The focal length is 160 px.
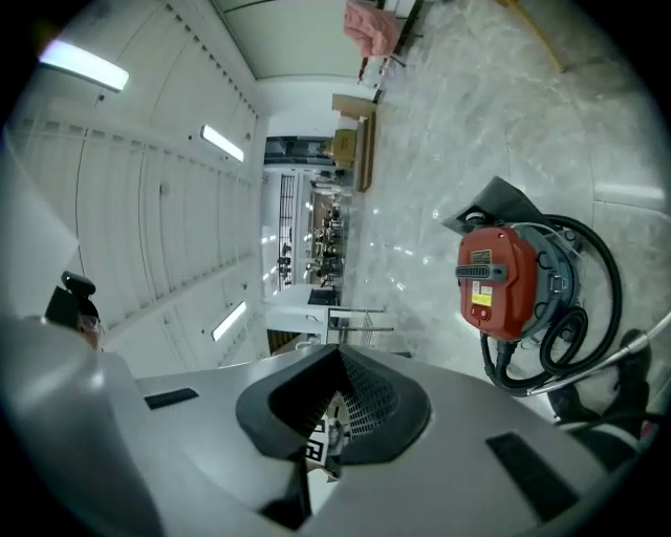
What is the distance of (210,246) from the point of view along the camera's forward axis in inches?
90.05

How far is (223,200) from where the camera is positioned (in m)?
2.395

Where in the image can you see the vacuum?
(492, 278)

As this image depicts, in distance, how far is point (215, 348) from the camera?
2.559 meters

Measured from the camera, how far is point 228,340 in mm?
2979

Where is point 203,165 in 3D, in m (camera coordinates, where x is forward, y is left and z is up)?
(1.703, 1.983, 1.549)

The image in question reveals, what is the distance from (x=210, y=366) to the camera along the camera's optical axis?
7.670 ft

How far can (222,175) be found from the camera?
218.1 cm

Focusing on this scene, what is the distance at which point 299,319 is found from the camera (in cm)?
476.8

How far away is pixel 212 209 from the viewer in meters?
2.161

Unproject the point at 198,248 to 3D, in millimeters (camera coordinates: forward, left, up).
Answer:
(2027, 2171, 327)
